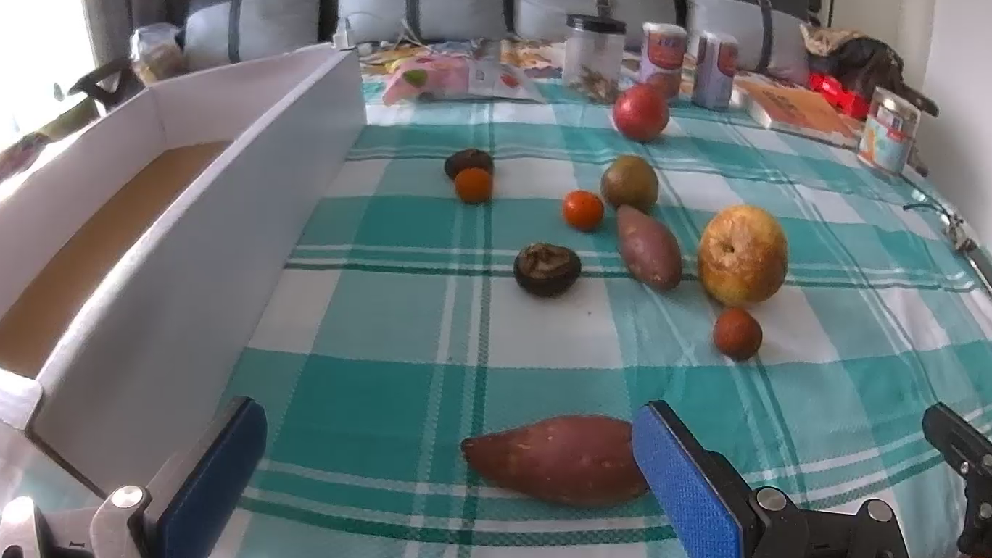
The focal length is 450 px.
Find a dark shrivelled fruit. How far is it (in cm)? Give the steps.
Location: (546, 268)
Edge pixels: (513, 263), (578, 277)
Size in the image = sqrt((578 - 513)^2 + (277 - 263)^2) = 66 px
True size ≈ 4.1 cm
Depth = focal length * true size / size in the image = 450 * 4.1 / 66 = 28.0 cm
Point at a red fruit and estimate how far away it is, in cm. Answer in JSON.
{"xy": [640, 112], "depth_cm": 42.8}
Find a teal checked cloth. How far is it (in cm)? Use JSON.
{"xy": [423, 375], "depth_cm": 23.5}
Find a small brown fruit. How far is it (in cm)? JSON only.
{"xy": [737, 332], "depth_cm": 21.3}
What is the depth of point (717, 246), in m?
0.248
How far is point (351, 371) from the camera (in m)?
0.239
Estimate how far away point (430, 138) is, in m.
0.476
